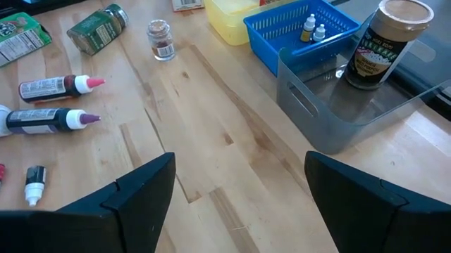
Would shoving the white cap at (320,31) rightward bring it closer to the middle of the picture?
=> No
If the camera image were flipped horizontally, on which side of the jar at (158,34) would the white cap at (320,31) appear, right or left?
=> Left
